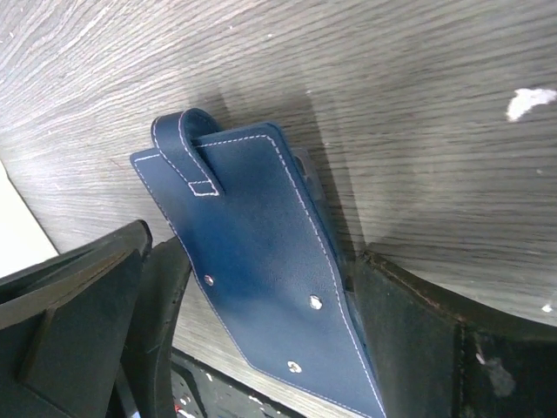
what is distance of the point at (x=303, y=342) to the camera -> 7.2 in.
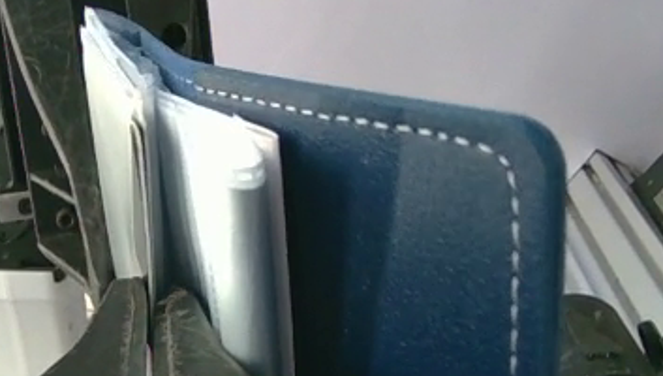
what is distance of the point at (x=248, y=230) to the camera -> 4.1 in.
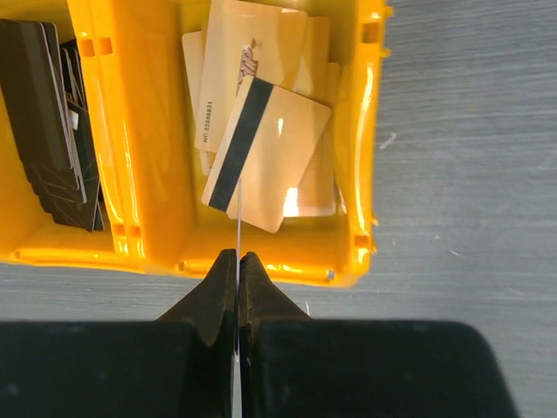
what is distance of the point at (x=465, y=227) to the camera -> 9.9 in.
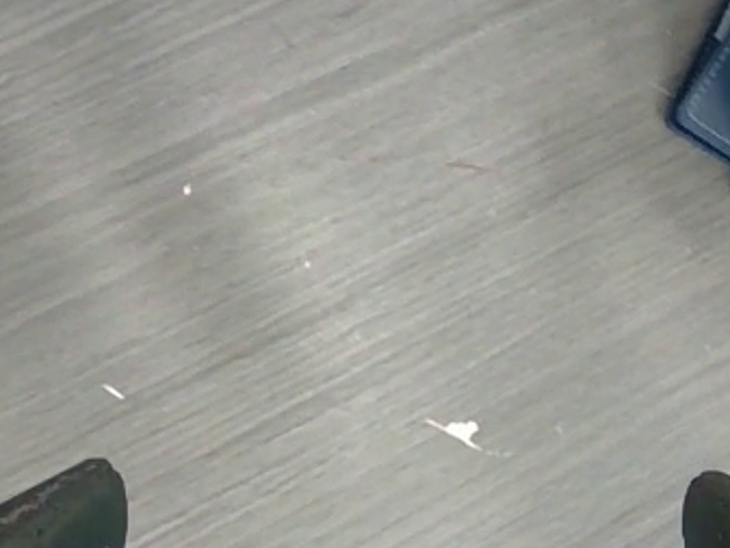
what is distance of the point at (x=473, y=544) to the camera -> 13.3 in.
